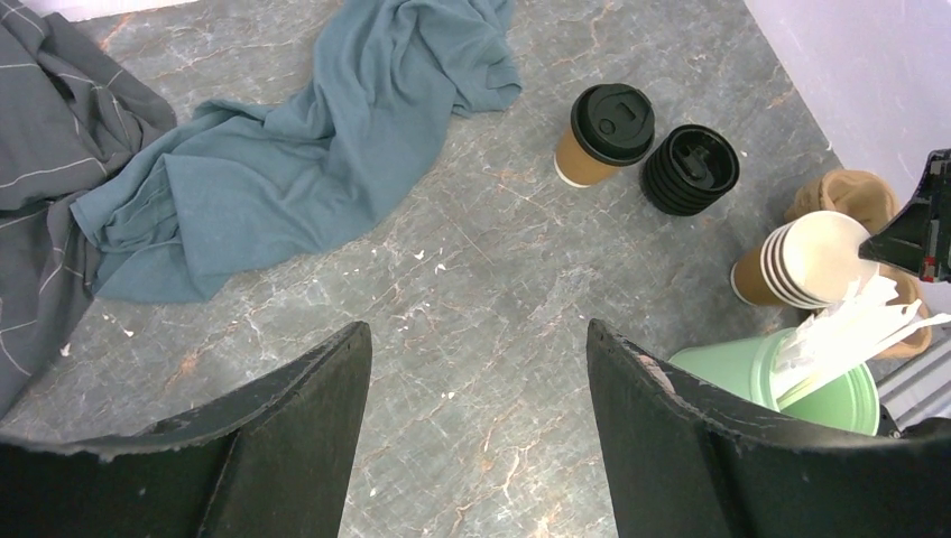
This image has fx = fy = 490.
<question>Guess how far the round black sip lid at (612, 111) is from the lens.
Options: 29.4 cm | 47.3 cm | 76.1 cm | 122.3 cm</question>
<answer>47.3 cm</answer>
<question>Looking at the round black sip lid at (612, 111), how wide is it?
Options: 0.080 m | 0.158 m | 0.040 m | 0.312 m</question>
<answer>0.080 m</answer>
